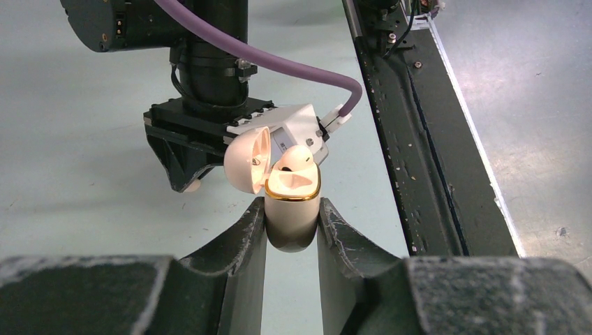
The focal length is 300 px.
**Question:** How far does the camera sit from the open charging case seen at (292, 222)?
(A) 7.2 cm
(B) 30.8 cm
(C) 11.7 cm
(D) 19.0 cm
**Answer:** (C)

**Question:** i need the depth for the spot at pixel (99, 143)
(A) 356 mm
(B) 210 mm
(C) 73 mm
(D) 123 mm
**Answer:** (A)

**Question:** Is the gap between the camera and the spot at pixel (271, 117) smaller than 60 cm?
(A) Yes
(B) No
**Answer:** (A)

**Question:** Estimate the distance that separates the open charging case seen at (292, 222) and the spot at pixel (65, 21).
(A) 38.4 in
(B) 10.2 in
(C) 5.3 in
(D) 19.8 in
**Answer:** (D)

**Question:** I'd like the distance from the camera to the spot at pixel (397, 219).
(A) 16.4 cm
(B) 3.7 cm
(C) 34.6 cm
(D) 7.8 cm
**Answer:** (C)

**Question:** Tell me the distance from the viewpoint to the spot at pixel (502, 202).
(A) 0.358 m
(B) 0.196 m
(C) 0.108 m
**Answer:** (A)

